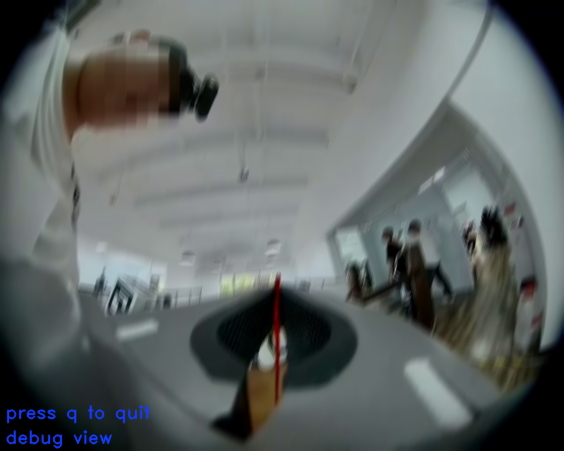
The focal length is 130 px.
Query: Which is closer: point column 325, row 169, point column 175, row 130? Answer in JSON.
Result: {"answer": "point column 175, row 130"}
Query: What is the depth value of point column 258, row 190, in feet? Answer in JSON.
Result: {"answer_ft": 12.9}
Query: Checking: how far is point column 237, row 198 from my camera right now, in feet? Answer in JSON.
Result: {"answer_ft": 13.4}
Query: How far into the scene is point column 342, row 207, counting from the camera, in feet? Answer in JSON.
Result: {"answer_ft": 7.9}
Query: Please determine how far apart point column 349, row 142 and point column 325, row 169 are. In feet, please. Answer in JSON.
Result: {"answer_ft": 3.2}
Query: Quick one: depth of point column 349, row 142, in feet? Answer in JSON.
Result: {"answer_ft": 6.2}
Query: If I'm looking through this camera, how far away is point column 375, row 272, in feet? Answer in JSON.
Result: {"answer_ft": 11.8}
